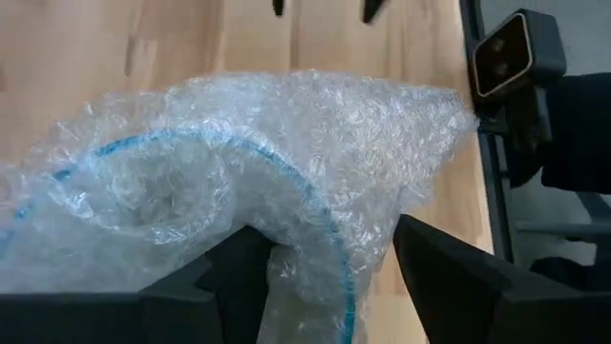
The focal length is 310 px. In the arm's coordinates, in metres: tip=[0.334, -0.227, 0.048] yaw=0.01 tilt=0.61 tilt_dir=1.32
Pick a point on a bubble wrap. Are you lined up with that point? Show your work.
Bubble wrap: at (258, 182)
Spot straight below the gripper: (307, 235)
Gap right in the picture ≈ -0.028 m
Gap up in the picture ≈ 0.011 m
Picture right, in the arm's axes = (cos(yaw), sin(yaw)) = (cos(0.01), sin(0.01)) = (1.000, 0.010)
Picture up, in the arm's axes = (-sin(yaw), cos(yaw)) = (-0.010, 1.000)
Move = gap right × picture right + gap up × picture up = -0.028 × (1.000, 0.010) + 0.011 × (-0.010, 1.000) = (-0.028, 0.011) m
Target = tip + move = (0.334, -0.227) + (-0.028, 0.011) = (0.306, -0.216) m
Distance to move = √((-0.028)² + 0.011²) = 0.030 m
Lined up (within 0.02 m)? 0.030 ≥ 0.02, so no
